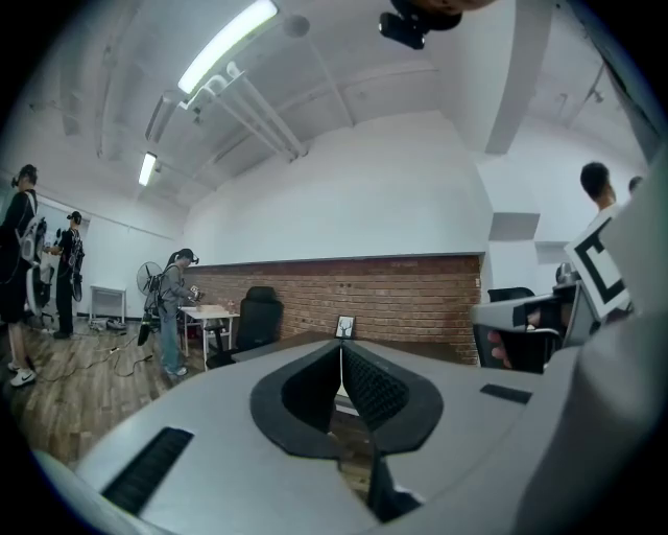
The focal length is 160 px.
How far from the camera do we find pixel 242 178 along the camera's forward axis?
7.358ft

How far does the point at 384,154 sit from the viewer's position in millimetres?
1274

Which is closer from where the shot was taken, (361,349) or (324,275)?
(361,349)

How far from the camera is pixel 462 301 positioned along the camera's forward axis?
0.969 metres

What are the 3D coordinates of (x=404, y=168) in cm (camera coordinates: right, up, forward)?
(58.0, 84.2, 117.2)

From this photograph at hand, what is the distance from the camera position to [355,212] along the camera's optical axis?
128.7 cm

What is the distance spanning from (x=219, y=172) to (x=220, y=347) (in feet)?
9.661

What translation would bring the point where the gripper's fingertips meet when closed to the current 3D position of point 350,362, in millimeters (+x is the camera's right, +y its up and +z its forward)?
(1, -11, -15)

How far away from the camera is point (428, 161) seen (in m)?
1.095

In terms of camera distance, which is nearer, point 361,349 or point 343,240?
point 361,349

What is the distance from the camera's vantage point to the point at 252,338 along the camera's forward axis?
1416 mm

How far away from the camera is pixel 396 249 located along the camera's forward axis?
110.5 centimetres

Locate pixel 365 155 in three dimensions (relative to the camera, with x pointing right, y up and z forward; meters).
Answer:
(0.281, 1.098, 1.355)

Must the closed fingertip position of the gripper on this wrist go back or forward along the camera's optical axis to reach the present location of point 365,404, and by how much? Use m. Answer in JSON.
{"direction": "back", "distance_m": 0.034}

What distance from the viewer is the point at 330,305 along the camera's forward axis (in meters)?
1.379

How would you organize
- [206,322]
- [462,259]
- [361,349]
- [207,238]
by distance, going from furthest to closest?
[207,238]
[206,322]
[462,259]
[361,349]

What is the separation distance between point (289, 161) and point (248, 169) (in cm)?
101.7

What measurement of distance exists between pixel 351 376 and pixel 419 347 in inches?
43.97

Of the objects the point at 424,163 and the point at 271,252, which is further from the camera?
the point at 271,252

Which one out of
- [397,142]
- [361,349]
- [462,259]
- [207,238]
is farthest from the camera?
[207,238]

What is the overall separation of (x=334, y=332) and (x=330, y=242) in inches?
30.94

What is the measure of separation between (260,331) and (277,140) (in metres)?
2.112

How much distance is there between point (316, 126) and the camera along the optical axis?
1587 millimetres

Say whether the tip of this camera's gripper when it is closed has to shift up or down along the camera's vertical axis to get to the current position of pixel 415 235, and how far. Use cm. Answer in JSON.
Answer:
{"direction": "up", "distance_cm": 27.3}

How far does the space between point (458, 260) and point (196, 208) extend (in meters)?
5.162

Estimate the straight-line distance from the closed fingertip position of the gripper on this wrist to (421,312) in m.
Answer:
1.193

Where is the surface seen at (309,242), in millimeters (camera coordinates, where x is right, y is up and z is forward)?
(-257, 212, 1421)
